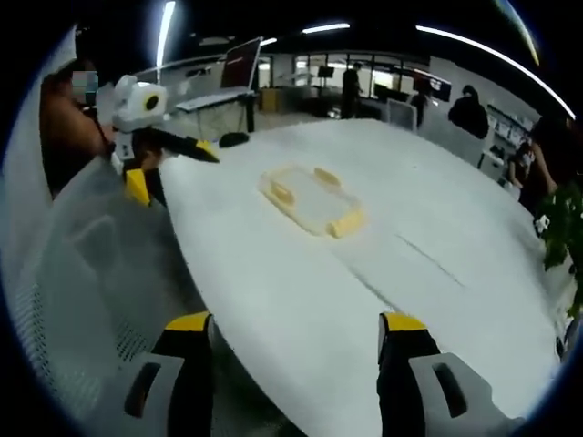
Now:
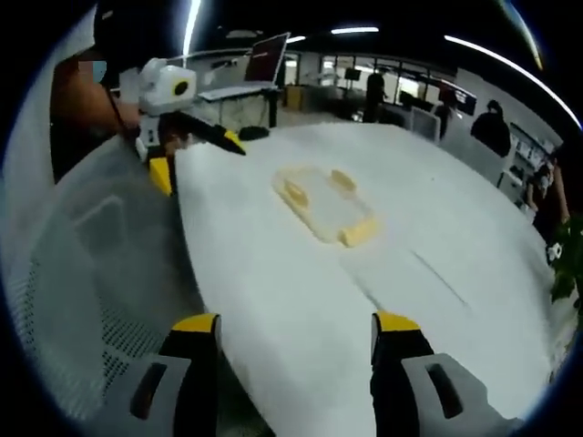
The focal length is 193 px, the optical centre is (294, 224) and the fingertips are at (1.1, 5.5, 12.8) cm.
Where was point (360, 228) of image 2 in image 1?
[347, 219]
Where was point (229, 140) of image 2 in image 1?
[202, 150]
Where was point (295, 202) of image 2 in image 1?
[281, 201]
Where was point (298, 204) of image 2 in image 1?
[284, 203]
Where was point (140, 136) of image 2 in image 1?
[115, 151]
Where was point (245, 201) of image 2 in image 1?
[232, 206]
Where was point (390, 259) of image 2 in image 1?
[380, 246]
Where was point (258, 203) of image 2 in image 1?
[244, 206]
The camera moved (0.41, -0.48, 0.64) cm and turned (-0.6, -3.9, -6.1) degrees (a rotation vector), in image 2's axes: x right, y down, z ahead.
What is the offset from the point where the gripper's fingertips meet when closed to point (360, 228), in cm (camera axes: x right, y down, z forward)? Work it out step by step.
Match in image 1: (347, 219)
Lens distortion: small
Without the rotation = (347, 219) rotated by (0.6, 3.9, 6.1) degrees = (362, 223)
Shift in y = 223 - 228 = -5 px, too small to triangulate
Estimated depth: about 26.3 cm
Right of the camera: about 9.4 cm
Down from the camera: about 0.6 cm
From the fingertips = (right, down, depth) - fingertips = (9.4, 0.6, 26.3) - (1.1, 5.5, 12.8) = (8.3, -4.9, 13.5) cm
Between the fingers? no
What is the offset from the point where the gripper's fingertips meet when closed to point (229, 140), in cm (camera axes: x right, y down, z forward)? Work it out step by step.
Match in image 1: (202, 150)
Lens distortion: too large to triangulate
Estimated depth: about 25.8 cm
Right of the camera: about -9.7 cm
Down from the camera: about -12.5 cm
From the fingertips = (right, down, depth) - fingertips = (-9.7, -12.5, 25.8) - (1.1, 5.5, 12.8) = (-10.8, -18.0, 13.0) cm
Between the fingers? no
